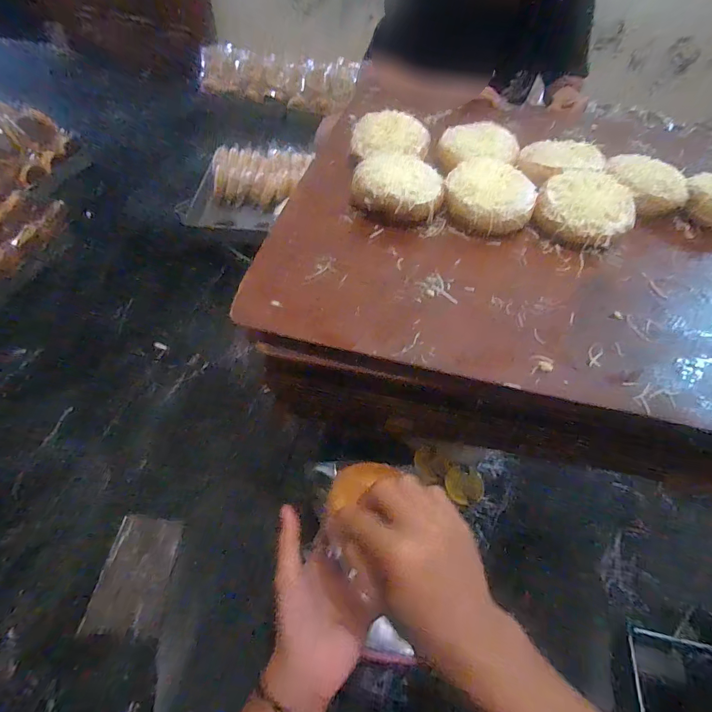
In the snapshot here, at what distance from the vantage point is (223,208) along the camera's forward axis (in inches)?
47.77

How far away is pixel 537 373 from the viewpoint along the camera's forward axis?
0.308m

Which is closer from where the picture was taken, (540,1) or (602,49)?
(540,1)

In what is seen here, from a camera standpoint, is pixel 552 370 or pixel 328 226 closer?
pixel 552 370

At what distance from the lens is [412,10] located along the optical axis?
827mm

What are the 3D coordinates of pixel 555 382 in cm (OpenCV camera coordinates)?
(15.9, 2.1, 30.2)

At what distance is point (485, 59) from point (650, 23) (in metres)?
1.255

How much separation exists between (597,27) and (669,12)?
0.799 feet

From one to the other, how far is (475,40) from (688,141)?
3.918 feet

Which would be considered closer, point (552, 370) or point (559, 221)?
point (552, 370)

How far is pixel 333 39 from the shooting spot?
1.830 metres

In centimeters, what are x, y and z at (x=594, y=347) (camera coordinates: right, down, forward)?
(20.7, -0.7, 32.9)

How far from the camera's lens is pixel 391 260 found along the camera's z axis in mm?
380

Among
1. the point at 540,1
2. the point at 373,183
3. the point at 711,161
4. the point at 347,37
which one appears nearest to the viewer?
the point at 373,183

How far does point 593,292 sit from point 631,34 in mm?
1914

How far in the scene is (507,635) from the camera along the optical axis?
0.776ft

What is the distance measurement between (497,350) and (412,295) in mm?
90

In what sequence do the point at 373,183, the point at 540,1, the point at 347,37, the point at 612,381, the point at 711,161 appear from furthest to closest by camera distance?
the point at 347,37
the point at 711,161
the point at 540,1
the point at 373,183
the point at 612,381

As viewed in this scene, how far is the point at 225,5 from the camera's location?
5.699 ft

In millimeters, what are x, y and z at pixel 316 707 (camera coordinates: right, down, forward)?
(-28, 254, 273)

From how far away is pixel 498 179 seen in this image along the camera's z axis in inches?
16.08

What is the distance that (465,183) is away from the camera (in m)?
0.406

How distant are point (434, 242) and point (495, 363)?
6.24 inches
